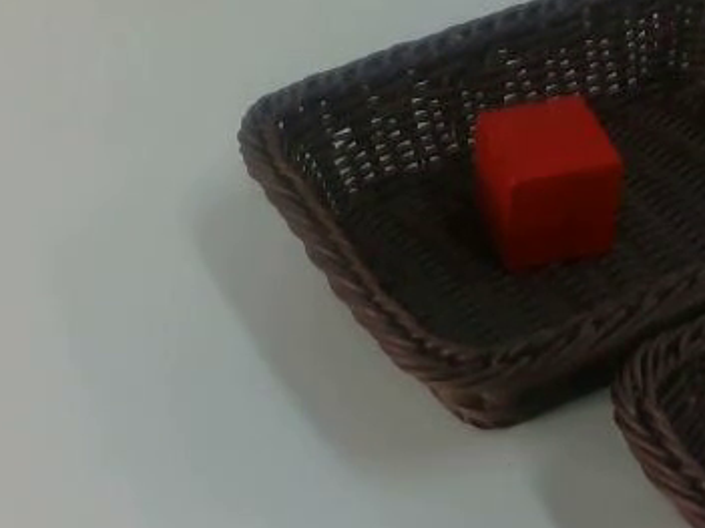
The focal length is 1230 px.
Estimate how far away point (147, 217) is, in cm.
58.9
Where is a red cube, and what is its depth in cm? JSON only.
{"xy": [547, 163], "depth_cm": 50.6}
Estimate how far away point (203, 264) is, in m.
0.568
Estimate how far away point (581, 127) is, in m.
0.521
